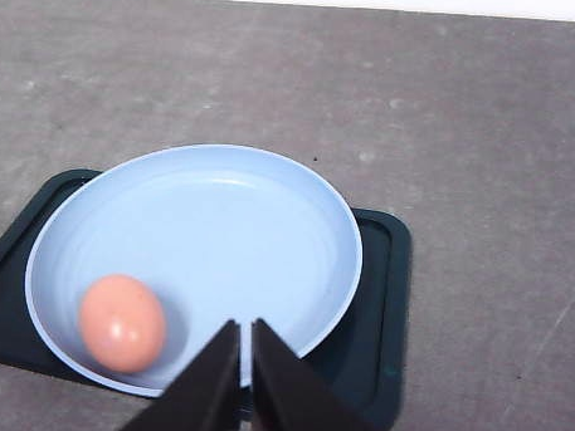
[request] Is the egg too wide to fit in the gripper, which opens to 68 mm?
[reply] no
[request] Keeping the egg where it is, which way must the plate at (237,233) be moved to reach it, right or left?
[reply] left
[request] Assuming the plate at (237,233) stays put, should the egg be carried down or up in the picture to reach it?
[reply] up
